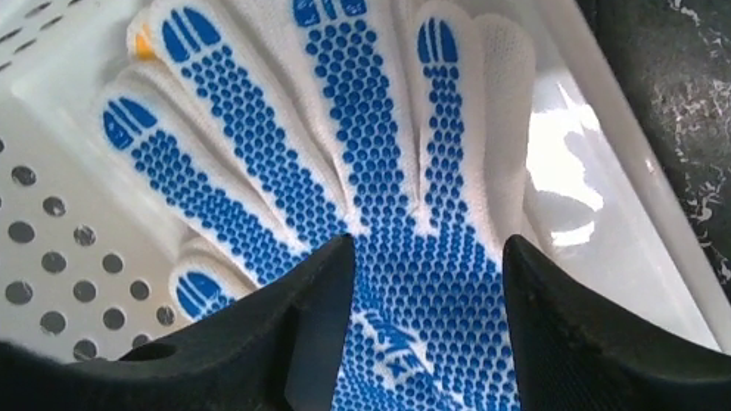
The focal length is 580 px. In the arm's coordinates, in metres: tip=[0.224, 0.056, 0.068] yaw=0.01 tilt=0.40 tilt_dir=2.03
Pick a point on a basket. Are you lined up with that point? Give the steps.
Basket: at (70, 251)
Where the gripper would land: (440, 215)
Offset right in the picture ~ -0.139 m
Offset up in the picture ~ -0.039 m
Picture right, in the arm's axes = (cos(yaw), sin(yaw)) = (cos(0.01), sin(0.01)) = (1.000, 0.010)
Picture up, in the arm's axes = (-sin(yaw), cos(yaw)) = (-0.010, 1.000)
Move = offset right * picture right + offset up * picture up = -0.139 * (1.000, 0.010) + (-0.039) * (-0.010, 1.000) = (-0.139, -0.040) m
Goal = tip + move = (0.224, 0.056) + (-0.139, -0.040) = (0.085, 0.016) m
Distance to move = sqrt((-0.139)**2 + (-0.040)**2) = 0.145 m
Lined up (within 0.02 m)? 0.145 >= 0.02, so no
